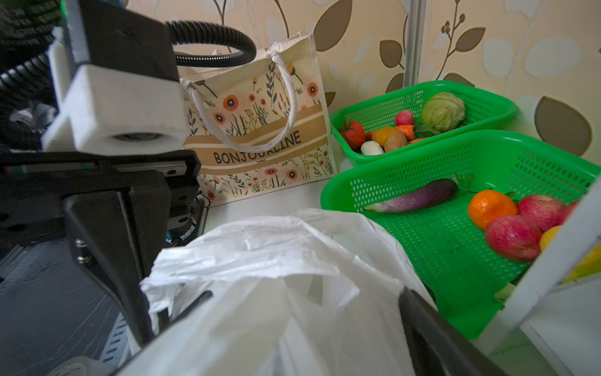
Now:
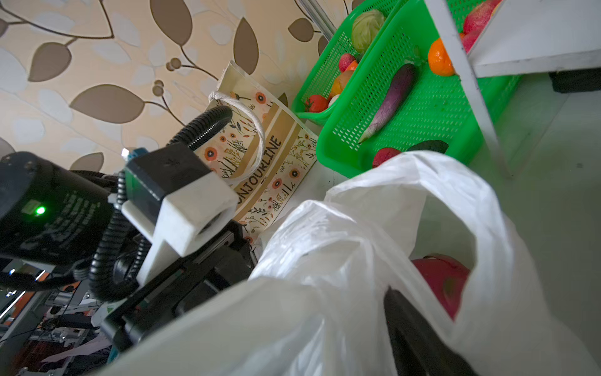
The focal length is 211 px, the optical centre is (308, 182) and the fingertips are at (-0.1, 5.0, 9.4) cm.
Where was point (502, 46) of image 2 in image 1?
[559, 328]
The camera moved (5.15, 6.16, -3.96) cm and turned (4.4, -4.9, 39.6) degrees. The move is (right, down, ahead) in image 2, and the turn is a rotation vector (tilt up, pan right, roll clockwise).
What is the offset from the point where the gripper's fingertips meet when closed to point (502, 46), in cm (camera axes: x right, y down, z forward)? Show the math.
In image 1: (559, 328)
Lens distortion: small
Corrected for the turn = (559, 328) rotated by (-4.4, 4.9, -39.6) degrees = (664, 136)
Disparity in x = 664 - 502 = 162 px
Pixels from centre = 664 - 308 = 356 px
Depth = (focal length * move right - pixels from centre * move ahead) / disparity = (211 * 5.15 - 356 * (-3.96)) / 162 = (1086.65 - (-1409.76)) / 162 = 2496.41 / 162 = 15.4 cm
Right of the camera ≈ 14.2 cm
Down from the camera ≈ -9.3 cm
From the fingertips = (right, down, depth) - fingertips = (14.2, -9.3, 15.4) - (-0.1, 5.0, 9.4) = (14.3, -14.3, 6.0) cm
Between the fingers? no
